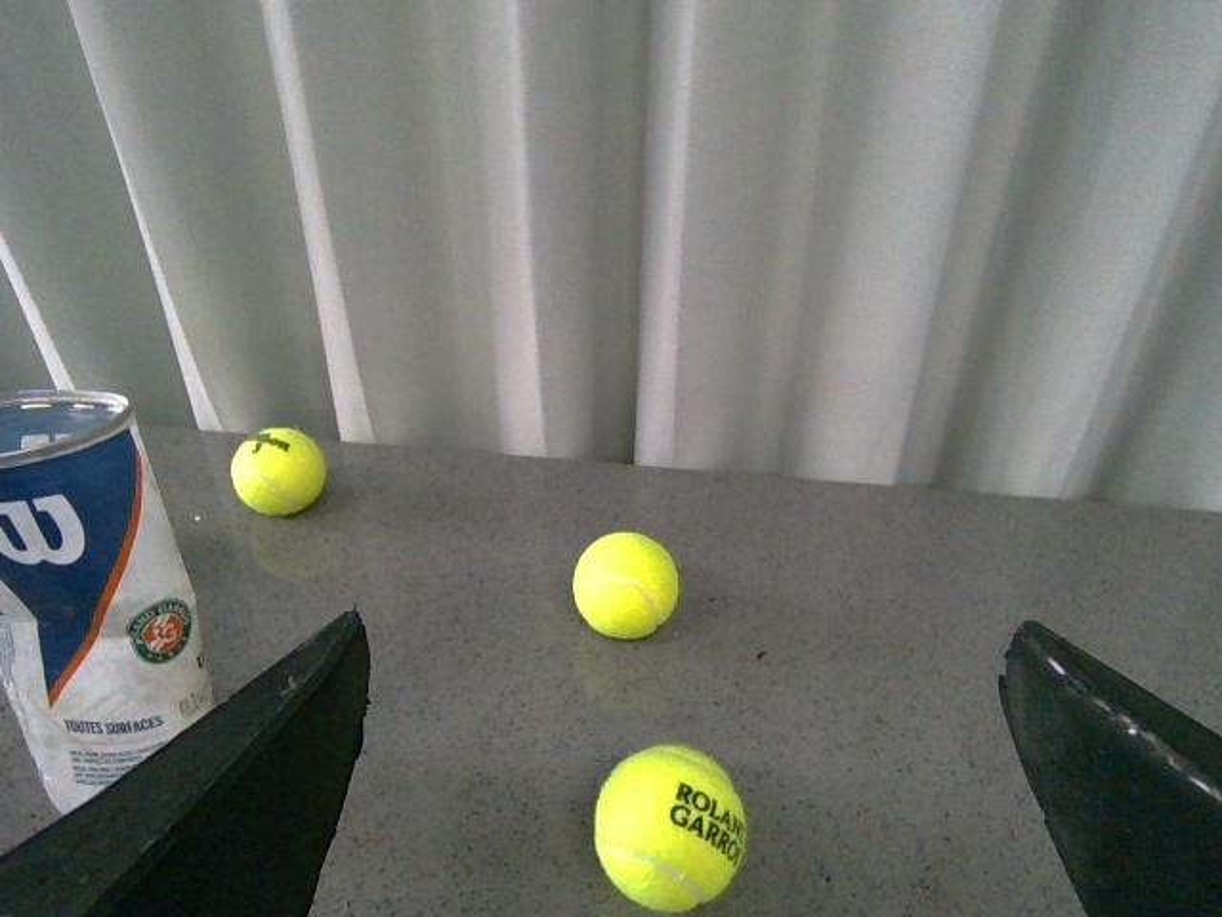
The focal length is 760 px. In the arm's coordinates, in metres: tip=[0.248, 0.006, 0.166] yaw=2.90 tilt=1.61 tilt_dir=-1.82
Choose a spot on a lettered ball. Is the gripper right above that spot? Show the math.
Lettered ball: pixel (669, 828)
Going straight down, the gripper lands: below the picture
Error right in the picture ≈ 0.011 m
Error up in the picture ≈ 0.122 m
Picture right, in the arm's axes = (cos(yaw), sin(yaw)) = (cos(2.90), sin(2.90)) = (-0.971, 0.239)
Picture up, in the arm's axes = (-sin(yaw), cos(yaw)) = (-0.239, -0.971)
Move = error right · picture right + error up · picture up = 0.011 · (-0.971, 0.239) + 0.122 · (-0.239, -0.971) = (-0.040, -0.116) m
Goal = tip + move = (0.248, 0.006) + (-0.040, -0.116) = (0.208, -0.110) m
Distance to move = √((-0.040)² + (-0.116)²) = 0.123 m
Lined up (within 0.02 m)? 0.123 ≥ 0.02, so no
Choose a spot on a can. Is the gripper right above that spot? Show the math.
Can: pixel (86, 595)
Going straight down, the gripper lands: below the picture
Error right in the picture ≈ -0.204 m
Error up in the picture ≈ 0.146 m
Picture right, in the arm's axes = (cos(yaw), sin(yaw)) = (cos(2.90), sin(2.90)) = (-0.971, 0.239)
Picture up, in the arm's axes = (-sin(yaw), cos(yaw)) = (-0.239, -0.971)
Move = error right · picture right + error up · picture up = -0.204 · (-0.971, 0.239) + 0.146 · (-0.239, -0.971) = (0.163, -0.191) m
Goal = tip + move = (0.248, 0.006) + (0.163, -0.191) = (0.411, -0.185) m
Distance to move = √(0.163² + (-0.191)²) = 0.251 m
Lined up (within 0.02 m)? 0.251 ≥ 0.02, so no
